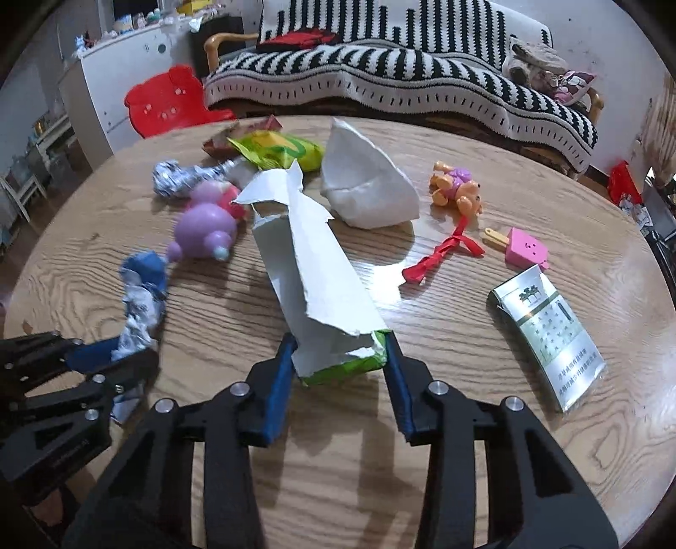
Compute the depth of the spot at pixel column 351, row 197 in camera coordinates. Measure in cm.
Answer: It's about 16.6 centimetres away.
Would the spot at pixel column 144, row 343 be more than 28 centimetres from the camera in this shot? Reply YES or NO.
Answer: NO.
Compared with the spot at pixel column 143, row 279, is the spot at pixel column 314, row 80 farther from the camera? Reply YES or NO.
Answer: YES.
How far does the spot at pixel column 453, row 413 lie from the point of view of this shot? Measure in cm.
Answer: Somewhere near 6.3 centimetres.
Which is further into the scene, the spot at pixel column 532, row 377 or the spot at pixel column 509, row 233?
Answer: The spot at pixel column 509, row 233 is the more distant one.
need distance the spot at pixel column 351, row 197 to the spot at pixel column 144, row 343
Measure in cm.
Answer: approx 16.4 centimetres
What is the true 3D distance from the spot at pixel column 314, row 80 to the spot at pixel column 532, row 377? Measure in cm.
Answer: Roughly 96.2 centimetres.
